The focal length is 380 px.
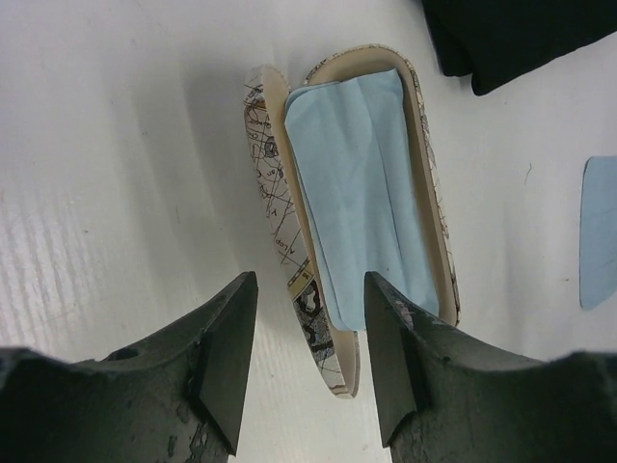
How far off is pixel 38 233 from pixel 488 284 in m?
0.280

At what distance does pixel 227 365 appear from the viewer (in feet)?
0.313

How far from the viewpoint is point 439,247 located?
0.188 meters

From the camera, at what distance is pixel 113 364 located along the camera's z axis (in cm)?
6.3

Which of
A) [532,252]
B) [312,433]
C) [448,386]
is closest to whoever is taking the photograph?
[448,386]

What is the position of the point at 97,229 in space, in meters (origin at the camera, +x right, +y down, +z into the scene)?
(-0.095, -0.001, 0.164)

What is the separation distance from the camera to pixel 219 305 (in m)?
0.105

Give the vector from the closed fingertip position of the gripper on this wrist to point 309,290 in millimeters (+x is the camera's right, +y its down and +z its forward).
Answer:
(1, 5, 6)

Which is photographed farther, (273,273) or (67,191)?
(273,273)

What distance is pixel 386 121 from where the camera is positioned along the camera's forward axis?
0.179 meters

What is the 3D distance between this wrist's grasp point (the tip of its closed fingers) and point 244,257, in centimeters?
5.7

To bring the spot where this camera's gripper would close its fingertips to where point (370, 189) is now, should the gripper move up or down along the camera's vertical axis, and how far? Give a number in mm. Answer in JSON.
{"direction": "up", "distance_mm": 41}

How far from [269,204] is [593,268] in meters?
0.341

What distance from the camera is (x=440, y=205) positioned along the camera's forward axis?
0.597 ft

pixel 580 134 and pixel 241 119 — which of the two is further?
pixel 580 134

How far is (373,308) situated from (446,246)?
0.081 meters

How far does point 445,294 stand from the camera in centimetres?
19.5

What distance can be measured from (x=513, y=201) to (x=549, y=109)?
0.079m

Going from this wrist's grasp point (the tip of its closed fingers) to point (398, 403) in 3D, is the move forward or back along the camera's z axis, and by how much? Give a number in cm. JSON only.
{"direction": "back", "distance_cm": 6.0}

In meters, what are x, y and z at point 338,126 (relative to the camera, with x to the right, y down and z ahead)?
(0.012, -0.053, 0.191)

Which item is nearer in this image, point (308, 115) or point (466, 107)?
point (308, 115)

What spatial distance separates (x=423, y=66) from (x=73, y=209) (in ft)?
0.680

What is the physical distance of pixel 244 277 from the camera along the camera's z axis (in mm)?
134

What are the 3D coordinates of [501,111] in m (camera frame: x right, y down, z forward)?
(0.134, -0.085, 0.267)

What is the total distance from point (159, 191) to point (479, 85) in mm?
195

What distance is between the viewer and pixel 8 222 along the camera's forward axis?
0.149 metres

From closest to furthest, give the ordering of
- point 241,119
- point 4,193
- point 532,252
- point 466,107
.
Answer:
1. point 4,193
2. point 241,119
3. point 466,107
4. point 532,252
